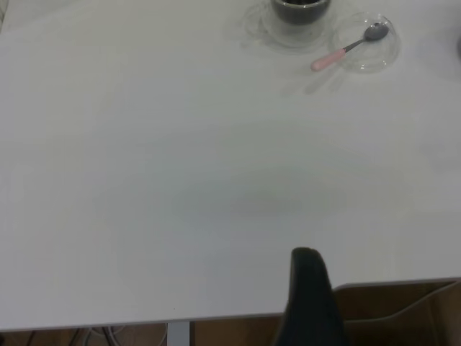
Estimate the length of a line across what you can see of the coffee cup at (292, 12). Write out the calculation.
Actual size ≈ 5.9 cm
Edge pixels: (275, 12), (324, 12)
Size in pixels = 324 − 275 = 49 px
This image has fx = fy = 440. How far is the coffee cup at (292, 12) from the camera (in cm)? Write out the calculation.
Depth = focal length × actual size ÷ size in pixels = 440 × 5.9 ÷ 49 = 53.0 cm
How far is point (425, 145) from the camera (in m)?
0.514
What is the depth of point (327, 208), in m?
0.492
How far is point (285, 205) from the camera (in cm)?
49.7
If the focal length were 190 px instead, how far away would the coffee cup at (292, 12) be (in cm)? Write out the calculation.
Depth = focal length × actual size ÷ size in pixels = 190 × 5.9 ÷ 49 = 22.9 cm
